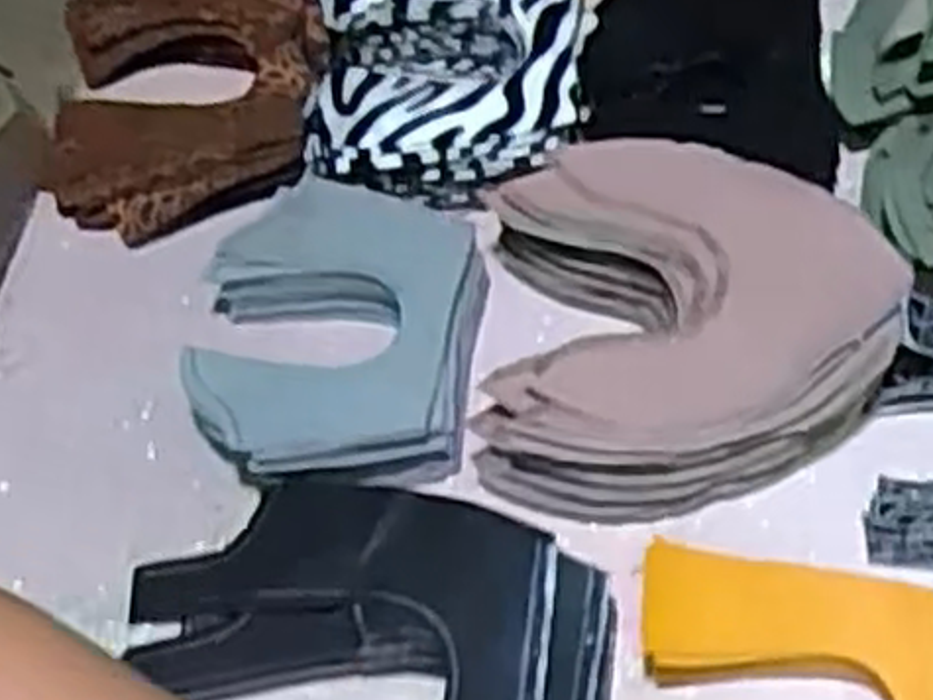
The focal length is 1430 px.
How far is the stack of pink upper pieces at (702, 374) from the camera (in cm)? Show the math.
Endpoints: (505, 266), (910, 266)
True size ~ 18.6 cm
Size in pixels = 910 - 505 = 405 px
Distance from the camera = focal length * true size / size in pixels = 1430 * 18.6 / 405 = 65.7 cm
